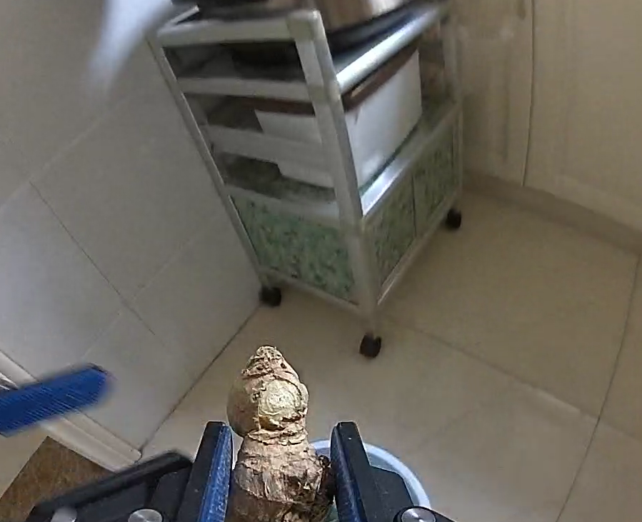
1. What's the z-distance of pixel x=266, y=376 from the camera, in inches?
~4.9 in
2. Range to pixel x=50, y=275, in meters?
~0.595 m
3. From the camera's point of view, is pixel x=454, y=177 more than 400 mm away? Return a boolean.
True
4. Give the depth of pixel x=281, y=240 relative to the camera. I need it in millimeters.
~837 mm
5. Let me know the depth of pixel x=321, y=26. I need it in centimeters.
~45.8 cm
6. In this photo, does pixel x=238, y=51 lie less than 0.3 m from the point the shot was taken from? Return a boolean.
False
